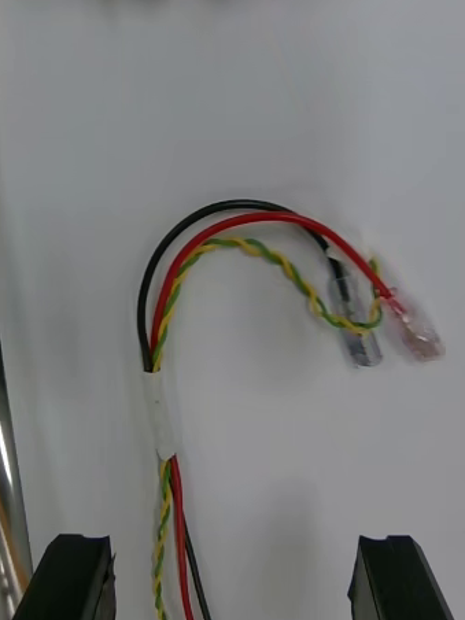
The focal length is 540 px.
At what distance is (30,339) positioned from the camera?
0.420 feet

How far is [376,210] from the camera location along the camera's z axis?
12.1 centimetres

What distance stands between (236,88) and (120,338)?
6.2 cm

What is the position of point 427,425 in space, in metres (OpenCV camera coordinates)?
(0.050, 0.030, 0.141)

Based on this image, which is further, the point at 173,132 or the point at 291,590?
the point at 291,590

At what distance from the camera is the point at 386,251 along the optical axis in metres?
0.125

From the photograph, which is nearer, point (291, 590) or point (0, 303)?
point (0, 303)

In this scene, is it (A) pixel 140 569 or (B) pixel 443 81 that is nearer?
(B) pixel 443 81

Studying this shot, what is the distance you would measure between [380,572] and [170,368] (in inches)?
2.52

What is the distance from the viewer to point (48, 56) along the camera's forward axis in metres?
0.108

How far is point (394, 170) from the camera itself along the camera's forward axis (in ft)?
0.389

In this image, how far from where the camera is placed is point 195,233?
0.121 metres

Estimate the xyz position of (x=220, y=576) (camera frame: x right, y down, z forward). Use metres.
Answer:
(-0.003, 0.075, 0.154)

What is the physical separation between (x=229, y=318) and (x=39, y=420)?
2.12 inches

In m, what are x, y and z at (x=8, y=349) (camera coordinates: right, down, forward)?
(-0.053, 0.009, 0.129)

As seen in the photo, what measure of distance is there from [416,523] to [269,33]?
0.130 metres

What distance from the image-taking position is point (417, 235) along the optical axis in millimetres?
124

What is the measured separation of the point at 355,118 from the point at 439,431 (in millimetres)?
82

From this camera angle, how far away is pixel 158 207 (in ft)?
0.391

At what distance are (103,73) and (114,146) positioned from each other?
15 mm

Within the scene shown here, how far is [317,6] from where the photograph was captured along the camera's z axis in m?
0.107
